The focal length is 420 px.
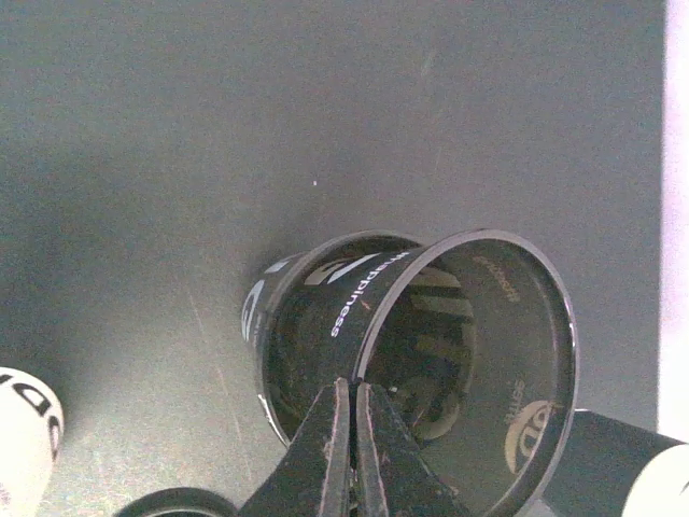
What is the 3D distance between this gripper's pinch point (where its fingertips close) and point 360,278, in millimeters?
37

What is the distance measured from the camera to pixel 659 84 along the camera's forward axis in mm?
340

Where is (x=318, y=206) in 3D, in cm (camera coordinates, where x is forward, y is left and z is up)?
(24.5, 1.3, 3.1)

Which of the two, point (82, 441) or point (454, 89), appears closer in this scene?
point (82, 441)

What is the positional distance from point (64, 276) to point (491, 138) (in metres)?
0.266

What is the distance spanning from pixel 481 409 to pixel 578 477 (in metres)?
0.139

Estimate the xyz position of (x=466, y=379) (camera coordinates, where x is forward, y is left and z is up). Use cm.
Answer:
(16.0, -4.8, -4.6)

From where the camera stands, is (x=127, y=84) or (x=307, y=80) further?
(x=307, y=80)

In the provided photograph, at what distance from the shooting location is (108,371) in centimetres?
21.2

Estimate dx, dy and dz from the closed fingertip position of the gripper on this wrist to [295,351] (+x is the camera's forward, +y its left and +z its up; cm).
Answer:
(3.7, 1.7, 0.5)

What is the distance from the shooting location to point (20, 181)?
0.196 meters

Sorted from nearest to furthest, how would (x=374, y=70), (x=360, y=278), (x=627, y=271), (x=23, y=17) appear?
(x=360, y=278), (x=23, y=17), (x=374, y=70), (x=627, y=271)

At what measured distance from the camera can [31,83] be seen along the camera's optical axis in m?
0.196

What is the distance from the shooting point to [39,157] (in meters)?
0.198

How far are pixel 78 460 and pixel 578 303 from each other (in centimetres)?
33.8

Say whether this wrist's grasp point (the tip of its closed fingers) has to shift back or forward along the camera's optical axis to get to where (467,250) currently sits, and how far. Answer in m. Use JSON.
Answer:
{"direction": "forward", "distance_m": 0.034}

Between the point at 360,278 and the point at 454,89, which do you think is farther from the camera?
the point at 454,89

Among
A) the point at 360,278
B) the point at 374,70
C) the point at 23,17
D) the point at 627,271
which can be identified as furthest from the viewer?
the point at 627,271

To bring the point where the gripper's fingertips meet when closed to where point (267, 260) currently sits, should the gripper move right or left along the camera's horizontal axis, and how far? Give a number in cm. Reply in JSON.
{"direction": "left", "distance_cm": 4.3}

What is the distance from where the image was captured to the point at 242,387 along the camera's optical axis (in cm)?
23.5

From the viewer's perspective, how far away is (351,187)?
25.1cm

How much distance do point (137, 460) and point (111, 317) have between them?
0.252 ft

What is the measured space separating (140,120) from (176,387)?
5.50 inches

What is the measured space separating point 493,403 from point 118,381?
18.0cm

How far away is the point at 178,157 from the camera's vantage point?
0.718 ft

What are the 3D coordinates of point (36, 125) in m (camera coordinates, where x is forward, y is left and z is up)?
(0.197, 0.144, 0.064)

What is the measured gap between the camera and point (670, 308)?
35.6cm
